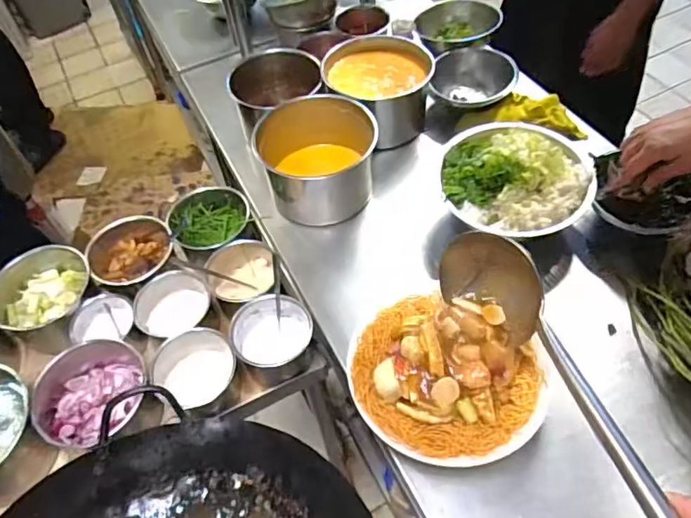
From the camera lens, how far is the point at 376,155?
1.03 m

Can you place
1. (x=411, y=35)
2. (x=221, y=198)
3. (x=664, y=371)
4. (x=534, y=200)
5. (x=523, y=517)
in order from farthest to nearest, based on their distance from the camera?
(x=411, y=35)
(x=221, y=198)
(x=534, y=200)
(x=664, y=371)
(x=523, y=517)

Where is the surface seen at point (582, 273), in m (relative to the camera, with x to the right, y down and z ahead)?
(0.351, 0.021, 0.824)

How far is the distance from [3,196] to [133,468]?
0.67 m

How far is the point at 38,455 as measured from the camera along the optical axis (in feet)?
2.51

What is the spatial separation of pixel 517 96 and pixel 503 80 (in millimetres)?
51

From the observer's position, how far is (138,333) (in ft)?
2.88

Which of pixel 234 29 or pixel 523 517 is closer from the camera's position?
pixel 523 517

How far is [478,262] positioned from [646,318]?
269mm

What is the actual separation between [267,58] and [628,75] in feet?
2.97

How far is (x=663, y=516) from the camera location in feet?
1.28

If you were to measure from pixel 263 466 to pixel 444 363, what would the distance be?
253mm

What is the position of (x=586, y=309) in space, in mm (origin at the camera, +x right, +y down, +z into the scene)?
(341, 71, 787)

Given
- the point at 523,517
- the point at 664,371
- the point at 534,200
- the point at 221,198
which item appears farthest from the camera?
the point at 221,198

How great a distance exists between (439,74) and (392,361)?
0.64m

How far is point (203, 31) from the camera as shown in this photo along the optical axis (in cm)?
129.5

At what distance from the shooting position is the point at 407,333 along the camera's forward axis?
0.70 meters

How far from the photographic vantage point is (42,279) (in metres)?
0.93

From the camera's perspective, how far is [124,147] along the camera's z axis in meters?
2.24

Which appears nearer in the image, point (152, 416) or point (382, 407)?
point (382, 407)

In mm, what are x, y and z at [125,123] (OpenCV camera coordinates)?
(-919, -567, 2322)

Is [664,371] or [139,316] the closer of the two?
[664,371]

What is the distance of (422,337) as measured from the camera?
67.2cm
